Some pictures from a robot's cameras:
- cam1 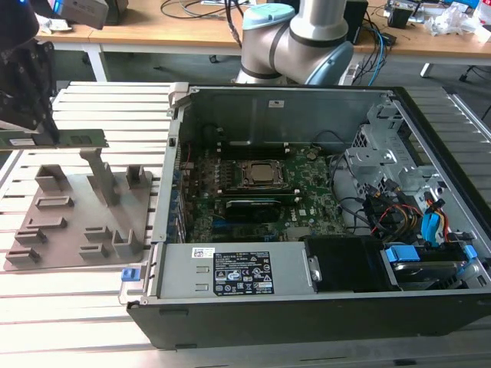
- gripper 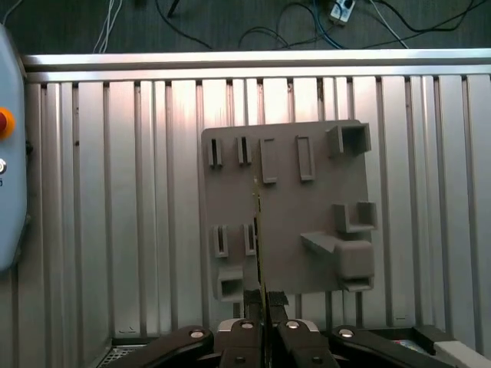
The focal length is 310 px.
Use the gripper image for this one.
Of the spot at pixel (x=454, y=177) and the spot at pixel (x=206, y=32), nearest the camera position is the spot at pixel (x=454, y=177).
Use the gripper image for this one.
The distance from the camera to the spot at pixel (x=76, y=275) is 38.1 centimeters.
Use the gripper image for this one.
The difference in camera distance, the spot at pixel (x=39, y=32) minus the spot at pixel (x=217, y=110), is 84.2 centimeters.
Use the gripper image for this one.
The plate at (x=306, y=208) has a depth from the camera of 38.7 centimeters.
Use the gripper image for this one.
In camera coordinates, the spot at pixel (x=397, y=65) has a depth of 40.9 centimeters.
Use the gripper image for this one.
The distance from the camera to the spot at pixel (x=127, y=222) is 38.5 centimeters.
